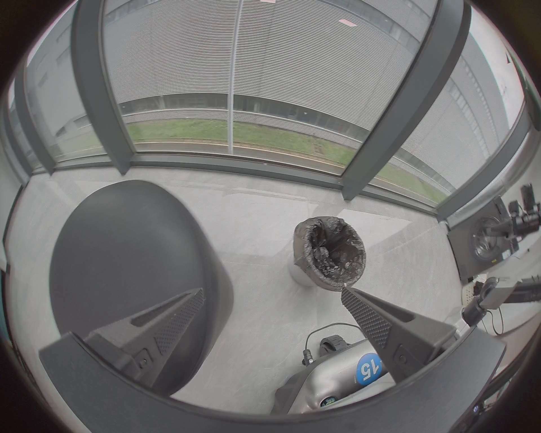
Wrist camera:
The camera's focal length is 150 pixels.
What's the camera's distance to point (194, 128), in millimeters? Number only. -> 624
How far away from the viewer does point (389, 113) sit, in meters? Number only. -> 0.475
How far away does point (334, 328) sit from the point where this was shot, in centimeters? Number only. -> 49.8
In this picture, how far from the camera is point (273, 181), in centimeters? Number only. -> 82.5
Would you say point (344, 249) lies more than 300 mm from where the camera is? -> yes
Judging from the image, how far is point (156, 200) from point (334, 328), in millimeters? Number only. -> 737
